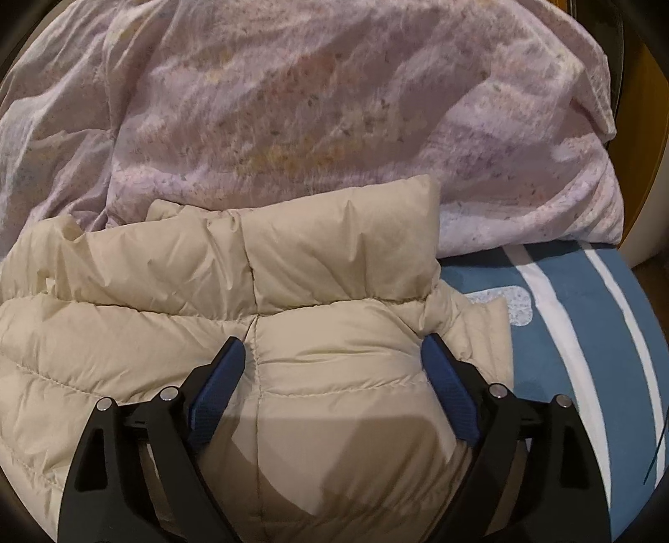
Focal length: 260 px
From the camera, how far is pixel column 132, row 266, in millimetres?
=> Its depth is about 111 millimetres.
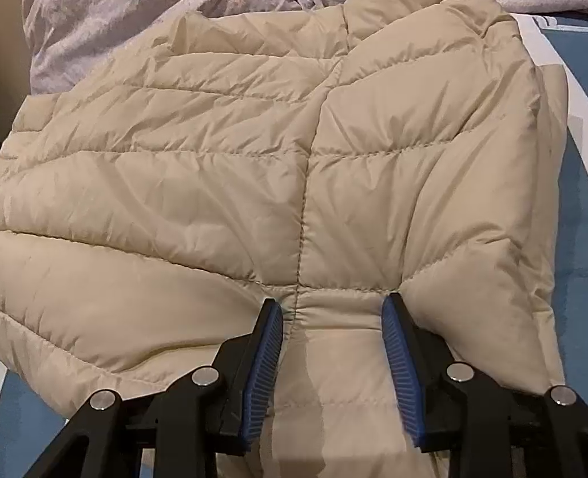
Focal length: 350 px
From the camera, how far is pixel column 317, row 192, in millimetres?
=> Its depth is about 132 millimetres.
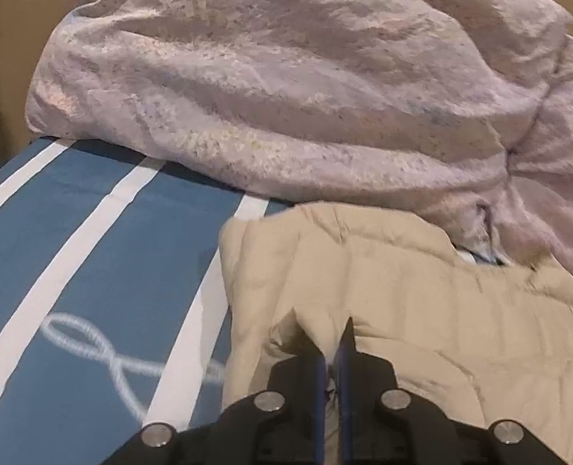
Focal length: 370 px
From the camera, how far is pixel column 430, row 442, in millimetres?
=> Its depth is about 58 millimetres.
